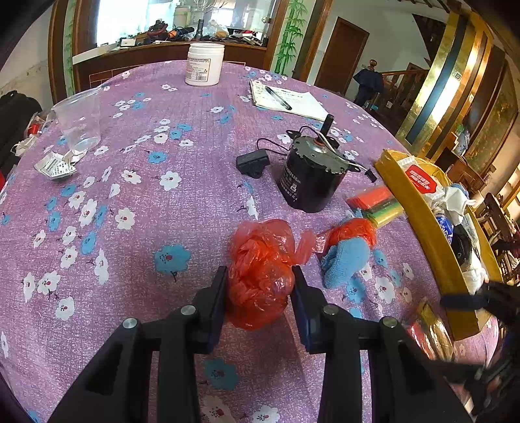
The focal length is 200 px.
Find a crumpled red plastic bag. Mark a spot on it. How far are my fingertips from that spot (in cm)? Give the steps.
Where the fingertips would meet: at (259, 271), depth ≈ 13.1 cm
Crumpled red plastic bag: at (260, 267), depth ≈ 9.6 cm
Forward = object depth - fingertip depth = 9.6 - 13.1 = -3.5 cm
Right of the fingertips ≈ 0.1 cm
Down from the fingertips ≈ -1.1 cm
Distance = √(forward² + right² + down²) = √((-3.5)² + 0.1² + (-1.1)²) = 3.7 cm
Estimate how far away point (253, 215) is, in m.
0.17
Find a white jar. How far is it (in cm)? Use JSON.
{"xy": [205, 63], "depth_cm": 33.7}
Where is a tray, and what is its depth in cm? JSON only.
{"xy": [419, 221], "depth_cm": 20.9}
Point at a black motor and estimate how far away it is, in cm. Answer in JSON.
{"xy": [310, 176], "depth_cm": 16.3}
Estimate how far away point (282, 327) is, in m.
0.12
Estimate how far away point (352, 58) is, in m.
3.27
